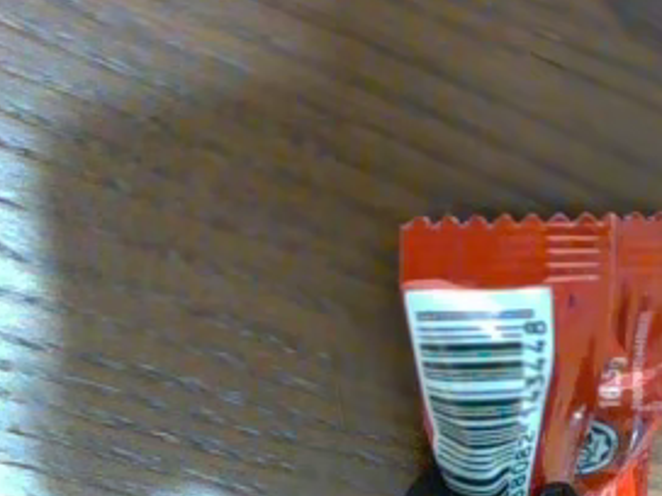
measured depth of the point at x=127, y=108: 8.0 cm.
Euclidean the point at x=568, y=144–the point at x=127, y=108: 4.4 cm.
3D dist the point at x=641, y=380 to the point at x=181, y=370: 5.1 cm.
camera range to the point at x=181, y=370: 8.8 cm.
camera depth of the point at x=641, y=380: 8.7 cm.
